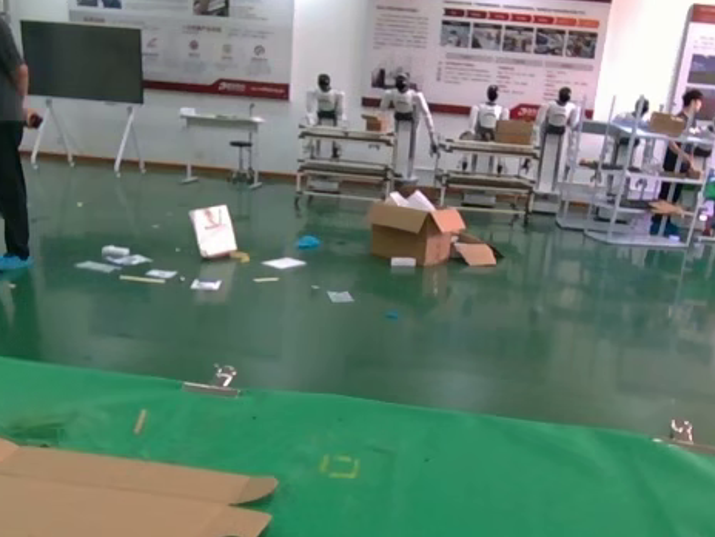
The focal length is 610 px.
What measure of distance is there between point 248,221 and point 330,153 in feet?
4.241

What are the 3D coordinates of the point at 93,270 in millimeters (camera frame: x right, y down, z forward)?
(-1513, 19, 3579)

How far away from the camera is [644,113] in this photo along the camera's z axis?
4759 mm

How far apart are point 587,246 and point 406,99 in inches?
79.63

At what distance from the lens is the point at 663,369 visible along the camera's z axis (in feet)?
8.399

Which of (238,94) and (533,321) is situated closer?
(533,321)

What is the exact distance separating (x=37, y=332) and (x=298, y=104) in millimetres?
3530

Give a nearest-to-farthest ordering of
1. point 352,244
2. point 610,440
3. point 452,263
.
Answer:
point 610,440 < point 452,263 < point 352,244

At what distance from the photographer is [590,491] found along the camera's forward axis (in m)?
0.599

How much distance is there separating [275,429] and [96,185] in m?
5.293

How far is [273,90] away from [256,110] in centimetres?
24.5

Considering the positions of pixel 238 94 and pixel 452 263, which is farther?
pixel 238 94

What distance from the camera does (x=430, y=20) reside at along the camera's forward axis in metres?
5.258

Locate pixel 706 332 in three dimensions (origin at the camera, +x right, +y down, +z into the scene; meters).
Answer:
(1.848, 0.336, 3.046)

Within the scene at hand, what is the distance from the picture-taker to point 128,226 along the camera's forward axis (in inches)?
174.94

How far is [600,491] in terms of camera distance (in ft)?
1.968

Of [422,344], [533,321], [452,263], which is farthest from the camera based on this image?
[452,263]

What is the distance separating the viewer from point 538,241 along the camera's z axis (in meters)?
4.792

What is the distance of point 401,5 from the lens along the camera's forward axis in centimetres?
527.7

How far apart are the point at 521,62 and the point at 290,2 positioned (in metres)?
2.075

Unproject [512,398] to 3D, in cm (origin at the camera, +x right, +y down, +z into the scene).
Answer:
(61.3, 51.5, 232.6)

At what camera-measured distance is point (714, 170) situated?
452.7 centimetres

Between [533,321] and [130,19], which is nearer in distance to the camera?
[533,321]
